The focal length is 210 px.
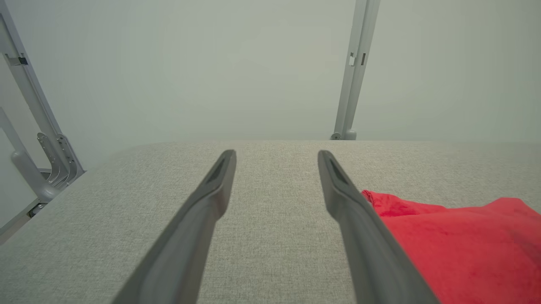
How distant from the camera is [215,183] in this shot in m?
0.079

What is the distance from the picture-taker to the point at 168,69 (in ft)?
2.028

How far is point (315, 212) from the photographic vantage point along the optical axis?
241mm

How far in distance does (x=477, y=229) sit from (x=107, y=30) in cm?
85.0

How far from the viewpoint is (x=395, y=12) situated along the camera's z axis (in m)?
0.563

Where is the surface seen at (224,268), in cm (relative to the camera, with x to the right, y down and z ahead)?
(-4.2, 11.4, 18.6)

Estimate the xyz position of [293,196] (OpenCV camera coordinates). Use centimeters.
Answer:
(3.0, 6.6, 26.4)

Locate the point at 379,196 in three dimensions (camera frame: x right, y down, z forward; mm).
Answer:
(119, 57, 223)

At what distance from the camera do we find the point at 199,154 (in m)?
0.361

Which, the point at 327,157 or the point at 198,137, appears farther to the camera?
the point at 198,137

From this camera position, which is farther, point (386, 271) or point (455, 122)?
point (455, 122)

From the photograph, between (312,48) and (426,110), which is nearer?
(312,48)

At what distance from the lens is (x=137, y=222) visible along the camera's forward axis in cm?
23.3

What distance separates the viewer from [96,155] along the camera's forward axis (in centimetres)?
75.5

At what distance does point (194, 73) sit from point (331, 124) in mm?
478

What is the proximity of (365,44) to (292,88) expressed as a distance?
0.250 metres

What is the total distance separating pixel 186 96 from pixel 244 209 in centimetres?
53.0

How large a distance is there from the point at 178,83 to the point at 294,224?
0.589 metres

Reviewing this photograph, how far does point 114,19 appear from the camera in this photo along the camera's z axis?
54.8cm

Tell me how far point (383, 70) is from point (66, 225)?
2.614 ft

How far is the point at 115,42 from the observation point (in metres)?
0.575

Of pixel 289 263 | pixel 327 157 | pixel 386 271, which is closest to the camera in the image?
pixel 386 271

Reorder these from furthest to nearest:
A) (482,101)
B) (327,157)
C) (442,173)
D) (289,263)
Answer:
1. (482,101)
2. (442,173)
3. (289,263)
4. (327,157)
